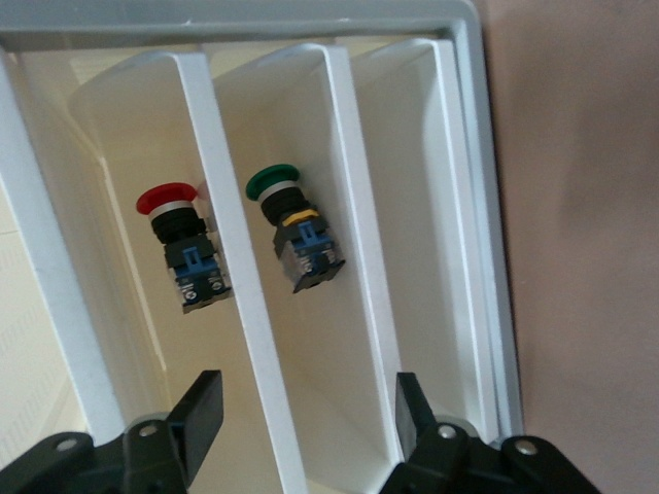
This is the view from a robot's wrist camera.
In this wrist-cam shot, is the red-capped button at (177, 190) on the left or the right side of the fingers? left
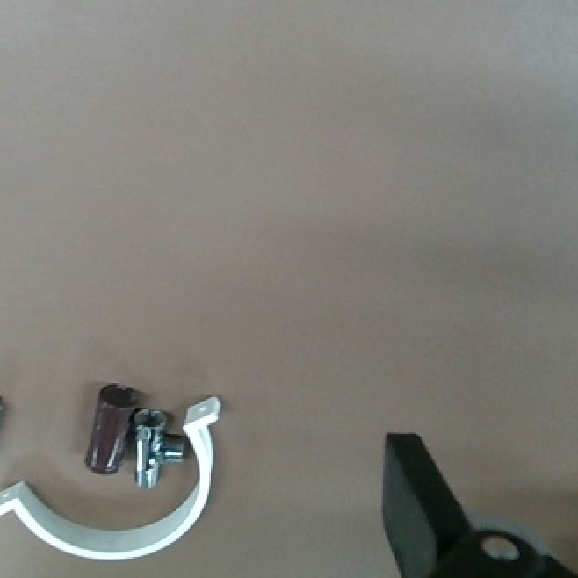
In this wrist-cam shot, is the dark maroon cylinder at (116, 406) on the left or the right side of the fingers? left
